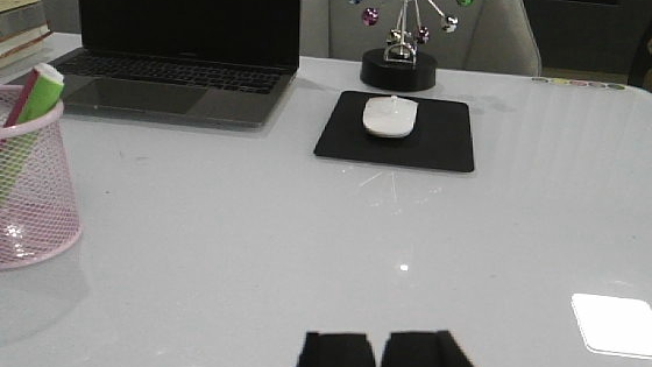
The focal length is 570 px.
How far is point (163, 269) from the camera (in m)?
0.403
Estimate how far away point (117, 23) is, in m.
0.788
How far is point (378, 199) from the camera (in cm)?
51.0
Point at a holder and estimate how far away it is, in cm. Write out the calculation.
Position in the image: (40, 221)
Opposite edges: (40, 117), (40, 260)
Span in the image = 260 - 117 = 143 px
Physical span ≈ 10.0 cm
Distance = focal length * physical span / span in the image = 570 * 10.0 / 143 = 39.9 cm
